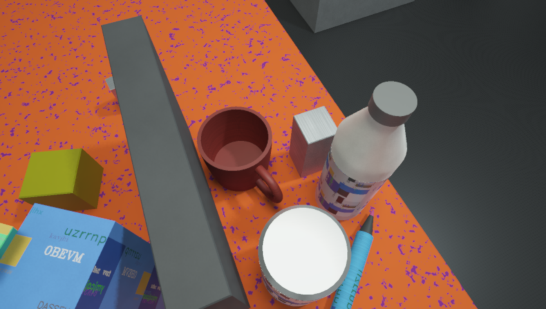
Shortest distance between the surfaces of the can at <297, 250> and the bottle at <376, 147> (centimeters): 3.5 centimeters
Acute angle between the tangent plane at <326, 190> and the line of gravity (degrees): 0°
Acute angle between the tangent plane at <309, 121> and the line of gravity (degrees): 90°
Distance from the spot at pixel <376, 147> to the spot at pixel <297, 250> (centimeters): 10.0 centimeters
